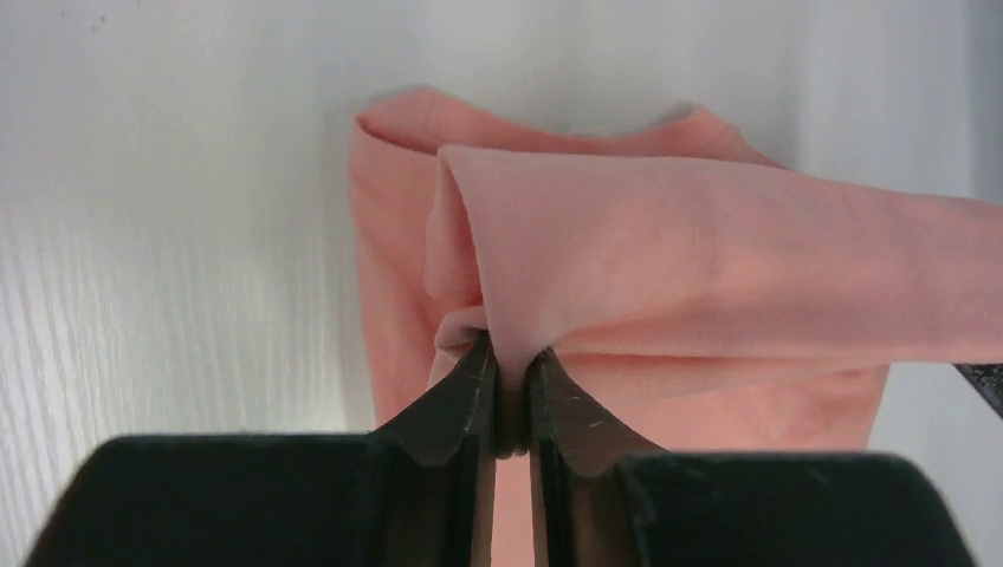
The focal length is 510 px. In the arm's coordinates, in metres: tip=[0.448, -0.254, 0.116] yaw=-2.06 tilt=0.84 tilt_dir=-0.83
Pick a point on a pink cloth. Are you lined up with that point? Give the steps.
Pink cloth: at (725, 284)
Spot straight below the gripper: (442, 310)
Offset right in the image ≈ 0.064 m
Offset up in the image ≈ 0.020 m
Image right, in the arm's axes = (cos(yaw), sin(yaw)) = (cos(-2.06), sin(-2.06)) = (-0.470, -0.883)
Image up, in the arm's axes = (-sin(yaw), cos(yaw)) = (0.883, -0.470)
Move = offset right × image right + offset up × image up = 0.064 × (-0.470, -0.883) + 0.020 × (0.883, -0.470) = (-0.012, -0.066) m
Goal = tip + move = (0.448, -0.254) + (-0.012, -0.066) = (0.436, -0.320) m
Distance to move = √((-0.012)² + (-0.066)²) = 0.067 m
Lined up (within 0.02 m)? 0.067 ≥ 0.02, so no
